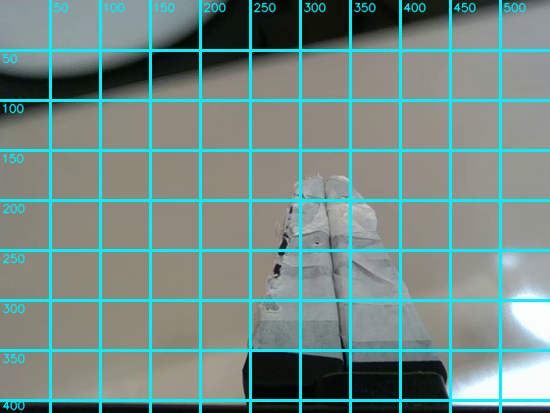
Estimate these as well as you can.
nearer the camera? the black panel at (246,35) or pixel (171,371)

pixel (171,371)

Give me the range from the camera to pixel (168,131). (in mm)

318 mm

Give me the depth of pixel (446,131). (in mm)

291 mm

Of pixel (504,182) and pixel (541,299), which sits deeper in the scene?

pixel (504,182)

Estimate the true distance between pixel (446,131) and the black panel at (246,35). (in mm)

211 mm

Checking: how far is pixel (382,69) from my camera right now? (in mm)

332 mm

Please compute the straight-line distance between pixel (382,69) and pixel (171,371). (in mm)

294 mm

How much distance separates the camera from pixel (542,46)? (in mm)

333 mm

